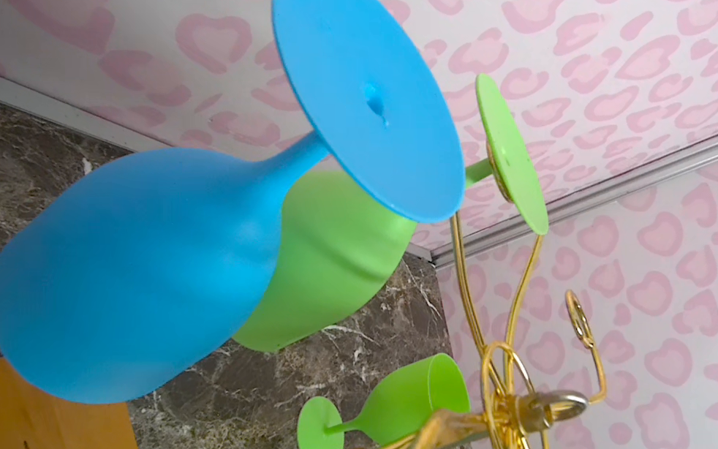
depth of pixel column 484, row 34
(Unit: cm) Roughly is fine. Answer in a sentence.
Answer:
It's 47 cm away.
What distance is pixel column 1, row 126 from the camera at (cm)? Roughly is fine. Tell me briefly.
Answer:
Looks like 41 cm.
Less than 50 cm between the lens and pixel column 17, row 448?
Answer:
yes
